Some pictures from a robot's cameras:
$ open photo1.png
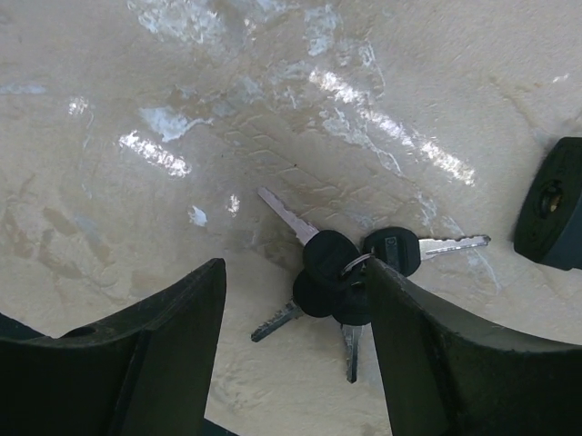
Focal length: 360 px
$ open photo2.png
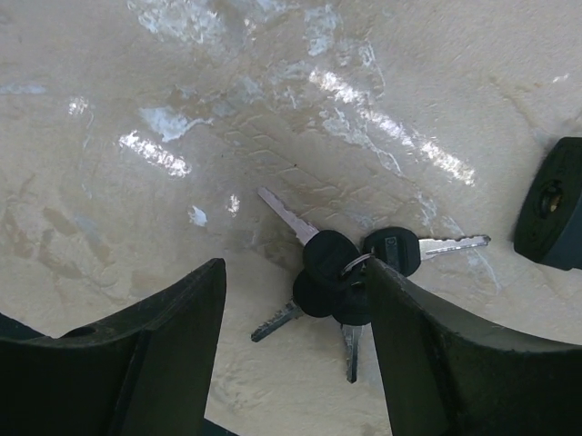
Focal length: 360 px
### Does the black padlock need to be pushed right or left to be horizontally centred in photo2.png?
Left.

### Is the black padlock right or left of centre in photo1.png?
Right.

